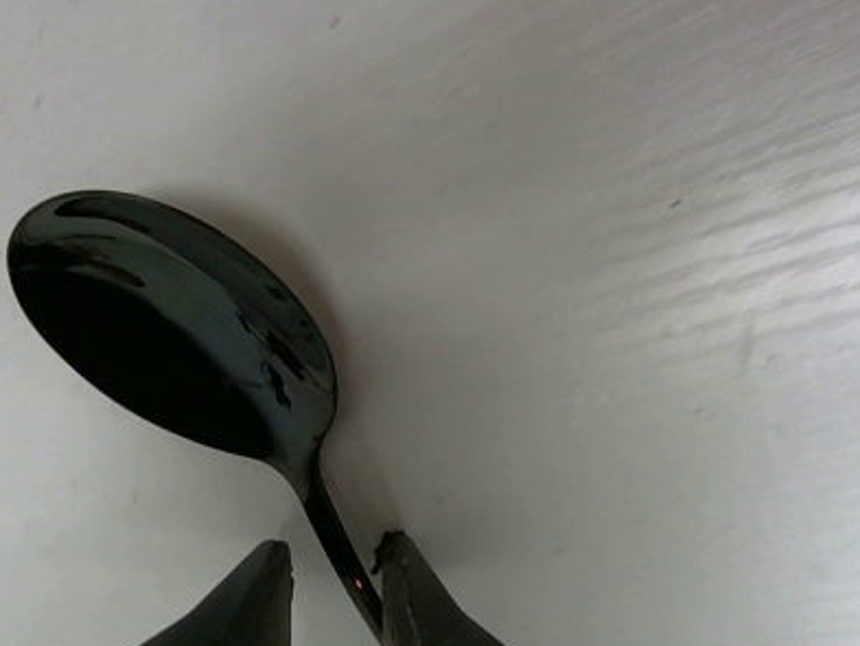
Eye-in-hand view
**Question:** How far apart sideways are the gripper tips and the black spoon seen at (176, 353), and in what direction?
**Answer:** Left 0.021 m.

